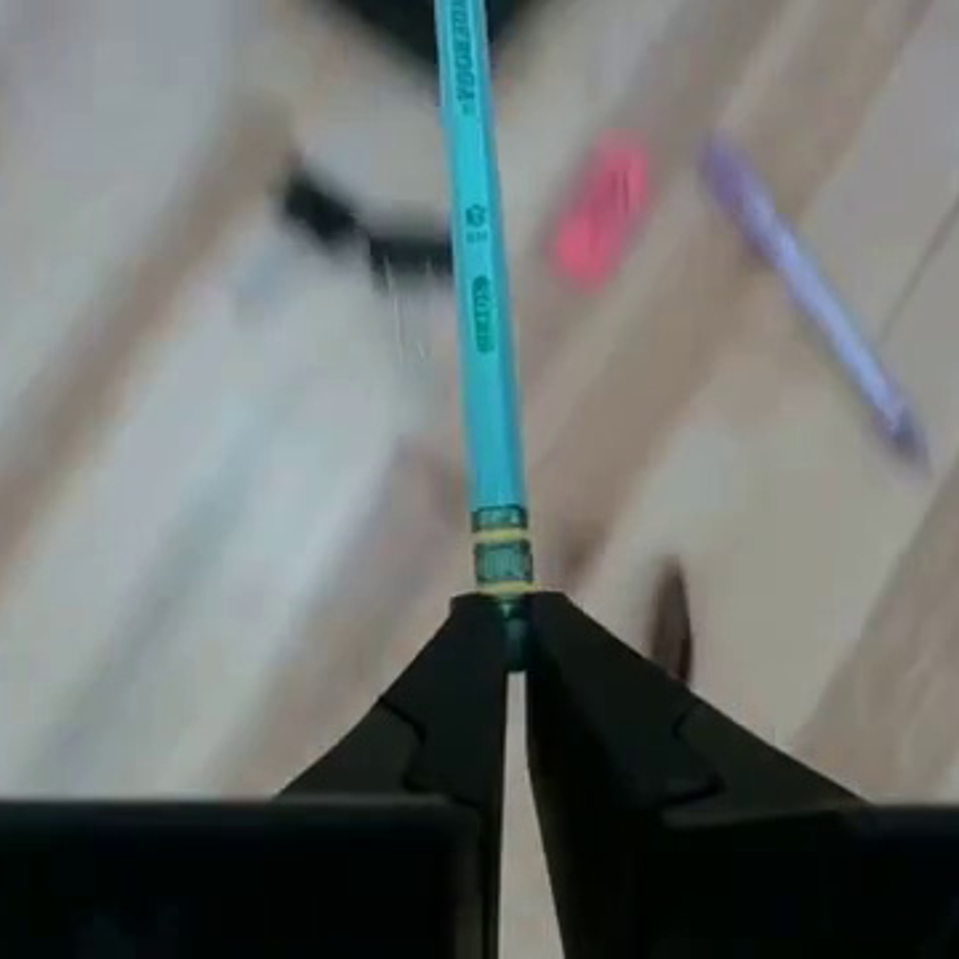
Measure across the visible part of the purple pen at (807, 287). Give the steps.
Physical span ~ 13.7 cm
Edges: (709, 147), (926, 457)
Span in pixels = sqrt((926 - 709)**2 + (457 - 147)**2) = 378 px
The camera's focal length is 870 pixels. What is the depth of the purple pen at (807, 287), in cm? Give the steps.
Depth = focal length * physical span / span in pixels = 870 * 13.7 / 378 = 31.5 cm
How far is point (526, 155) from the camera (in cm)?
32.2
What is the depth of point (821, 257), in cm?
31.3
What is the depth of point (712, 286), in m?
0.313
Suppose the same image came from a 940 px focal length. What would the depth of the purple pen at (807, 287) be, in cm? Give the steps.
Depth = focal length * physical span / span in pixels = 940 * 13.7 / 378 = 34.1 cm
